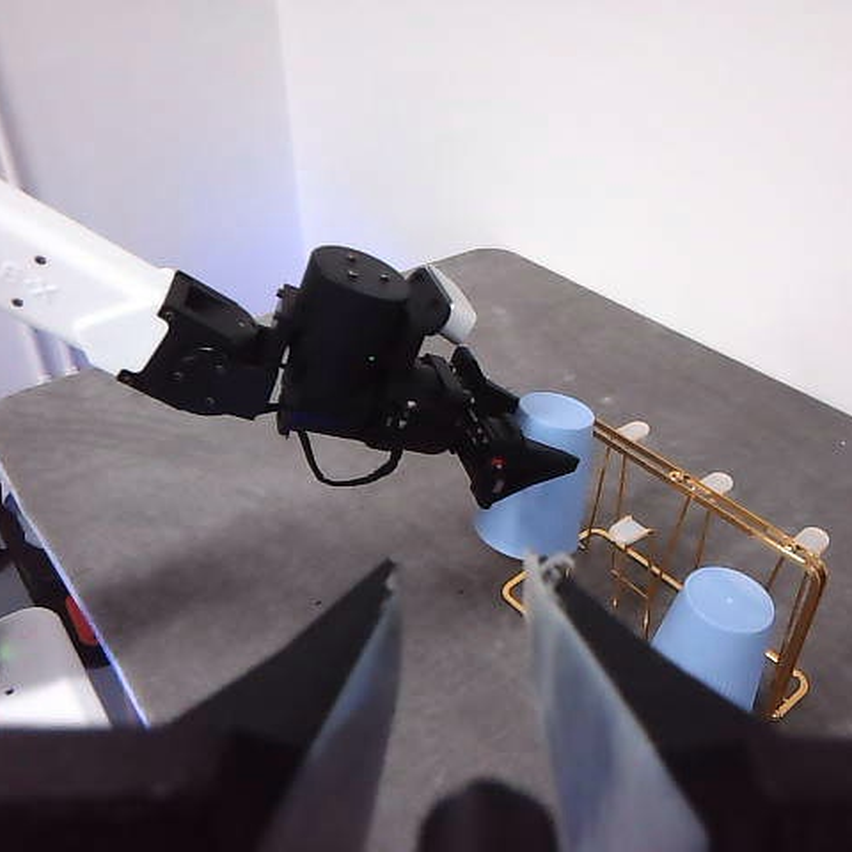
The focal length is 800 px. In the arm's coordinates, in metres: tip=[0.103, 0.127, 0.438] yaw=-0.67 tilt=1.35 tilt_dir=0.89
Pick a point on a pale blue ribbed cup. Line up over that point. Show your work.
Pale blue ribbed cup: pixel (714, 631)
Where the gripper would land: below the picture
Gap right in the picture: about 0.161 m
Gap up in the picture: about 0.245 m
Picture right, in the arm's axes = (cos(yaw), sin(yaw)) = (cos(-0.67), sin(-0.67)) = (0.784, -0.621)
Picture up, in the arm's axes = (-sin(yaw), cos(yaw)) = (0.621, 0.784)
Move = gap right * picture right + gap up * picture up = 0.161 * (0.784, -0.621) + 0.245 * (0.621, 0.784) = (0.278, 0.092) m
New position = tip + move = (0.103, 0.127) + (0.278, 0.092) = (0.381, 0.219) m
Distance to move = sqrt(0.278^2 + 0.092^2) = 0.293 m
Lined up already (within 0.02 m)? 0.293 >= 0.02, so no
